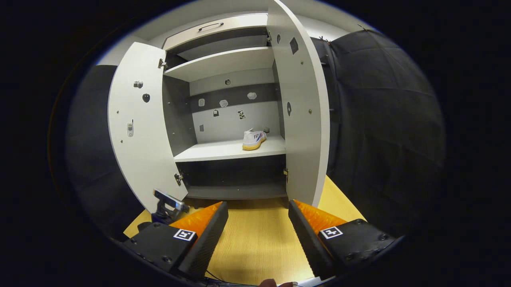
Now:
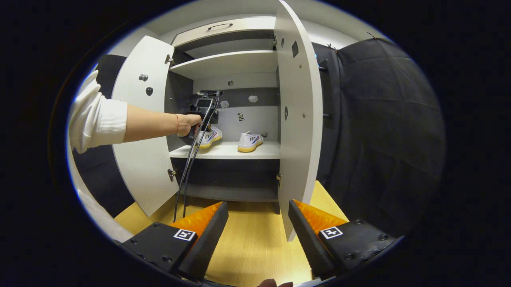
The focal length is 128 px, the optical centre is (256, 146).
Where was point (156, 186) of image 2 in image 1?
[164, 192]
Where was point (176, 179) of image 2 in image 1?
[183, 183]
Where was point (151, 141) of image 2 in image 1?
[154, 147]
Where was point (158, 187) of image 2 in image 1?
[167, 192]
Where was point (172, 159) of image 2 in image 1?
[178, 164]
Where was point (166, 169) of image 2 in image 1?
[173, 174]
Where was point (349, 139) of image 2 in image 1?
[350, 129]
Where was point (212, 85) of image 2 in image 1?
[209, 86]
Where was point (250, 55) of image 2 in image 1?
[244, 52]
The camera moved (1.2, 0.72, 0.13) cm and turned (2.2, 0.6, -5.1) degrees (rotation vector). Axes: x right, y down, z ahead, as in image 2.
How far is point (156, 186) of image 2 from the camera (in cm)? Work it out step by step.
Same point in image 1: (164, 192)
Lens distortion: too large to triangulate
Depth ~ 34.7 cm
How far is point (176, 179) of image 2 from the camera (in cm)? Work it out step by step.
Same point in image 1: (183, 183)
Lens distortion: too large to triangulate
Depth ~ 48.6 cm
